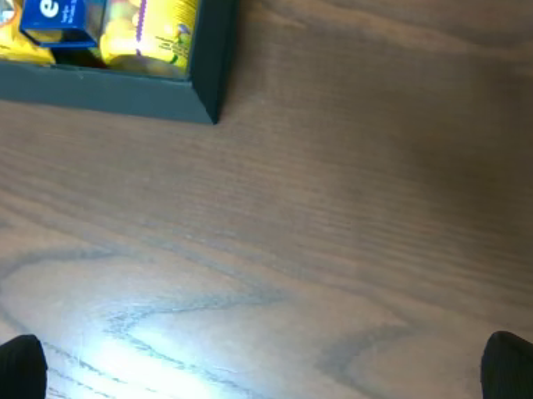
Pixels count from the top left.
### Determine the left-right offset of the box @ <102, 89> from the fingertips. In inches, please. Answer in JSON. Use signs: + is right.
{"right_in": -3.6}

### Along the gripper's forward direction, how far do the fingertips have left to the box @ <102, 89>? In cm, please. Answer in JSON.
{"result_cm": 19.0}

